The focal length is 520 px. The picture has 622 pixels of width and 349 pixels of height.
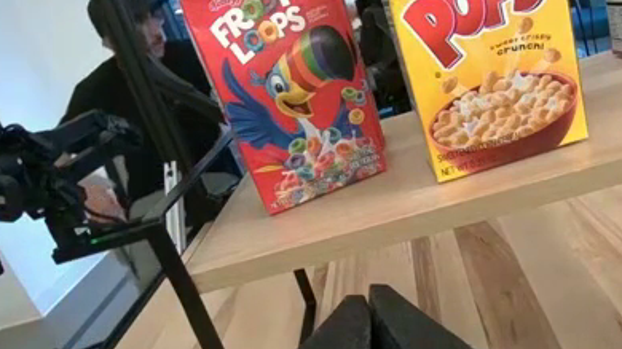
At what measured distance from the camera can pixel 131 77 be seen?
0.755m

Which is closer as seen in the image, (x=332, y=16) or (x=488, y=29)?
(x=488, y=29)

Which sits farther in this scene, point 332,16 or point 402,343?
point 332,16

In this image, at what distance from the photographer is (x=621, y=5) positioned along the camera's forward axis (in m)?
0.327

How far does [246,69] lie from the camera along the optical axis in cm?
26.7

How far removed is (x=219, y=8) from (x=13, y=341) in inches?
129.19

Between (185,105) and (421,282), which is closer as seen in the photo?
(421,282)

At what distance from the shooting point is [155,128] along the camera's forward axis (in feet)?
2.551

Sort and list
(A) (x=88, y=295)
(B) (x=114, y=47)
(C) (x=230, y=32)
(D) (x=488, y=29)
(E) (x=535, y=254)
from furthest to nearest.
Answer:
(A) (x=88, y=295) → (B) (x=114, y=47) → (E) (x=535, y=254) → (C) (x=230, y=32) → (D) (x=488, y=29)

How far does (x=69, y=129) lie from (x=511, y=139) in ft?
2.738

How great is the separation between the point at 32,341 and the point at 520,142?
3.187 meters

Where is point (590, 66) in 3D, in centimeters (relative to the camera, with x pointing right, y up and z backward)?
(19.2, 7.4, -35.8)

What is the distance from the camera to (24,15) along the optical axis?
2.870 metres

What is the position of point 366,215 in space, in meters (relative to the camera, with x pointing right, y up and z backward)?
(0.026, -0.020, -0.245)

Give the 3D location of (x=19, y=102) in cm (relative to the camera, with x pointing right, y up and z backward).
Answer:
(-159.2, 38.8, -287.1)

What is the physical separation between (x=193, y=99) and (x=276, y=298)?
1.205 feet

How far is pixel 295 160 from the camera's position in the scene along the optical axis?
0.281 meters

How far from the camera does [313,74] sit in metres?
0.274

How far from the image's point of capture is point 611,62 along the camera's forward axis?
0.348m

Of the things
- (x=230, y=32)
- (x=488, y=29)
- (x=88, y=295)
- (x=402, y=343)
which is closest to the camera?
(x=402, y=343)

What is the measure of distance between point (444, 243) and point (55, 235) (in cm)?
68.0

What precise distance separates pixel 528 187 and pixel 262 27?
0.148 meters

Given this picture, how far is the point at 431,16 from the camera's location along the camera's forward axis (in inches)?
8.98
